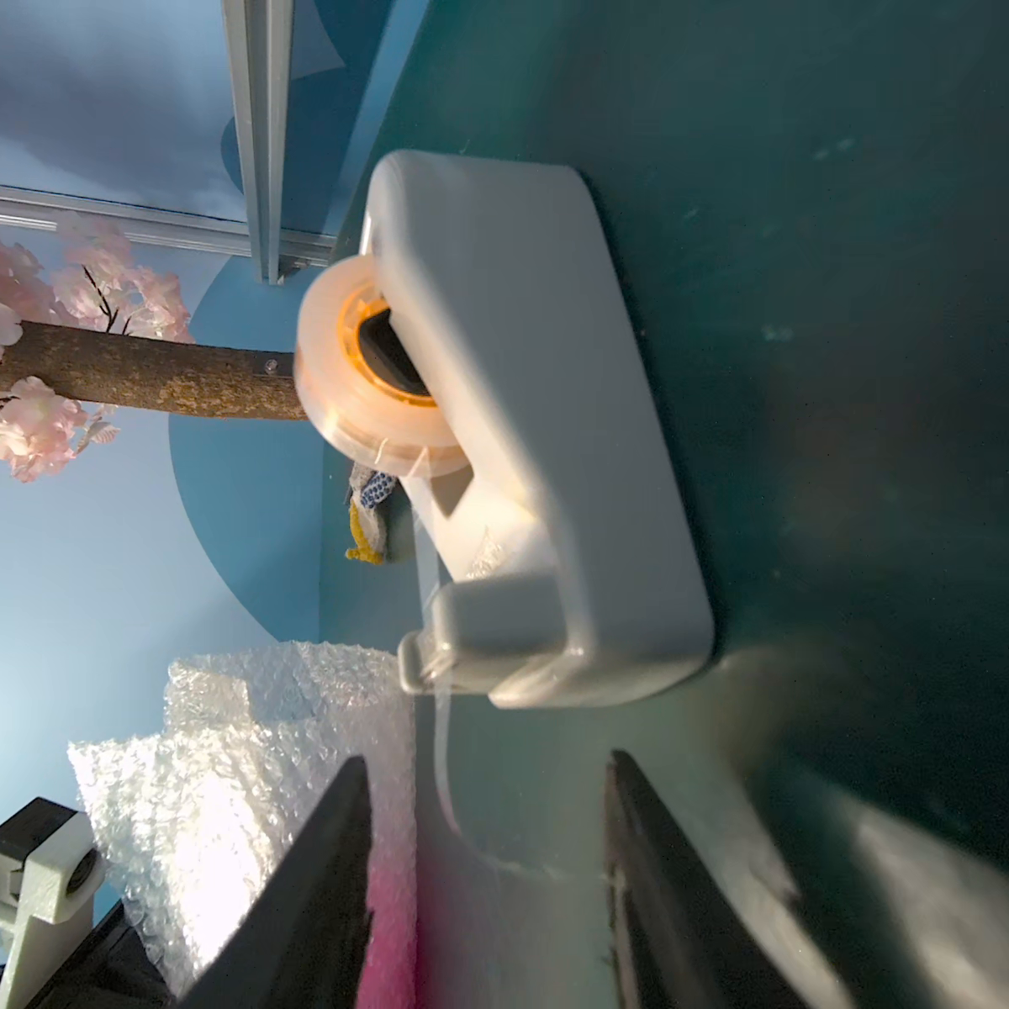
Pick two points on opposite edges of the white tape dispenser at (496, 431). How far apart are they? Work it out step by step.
Physical size ≈ 5.8 cm
Edges: (374, 468), (650, 386)
Apparent size = √((650 − 374)² + (468 − 386)²) = 288 px
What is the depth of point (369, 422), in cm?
11.3
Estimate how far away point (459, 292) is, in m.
0.109
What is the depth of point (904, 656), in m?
0.069
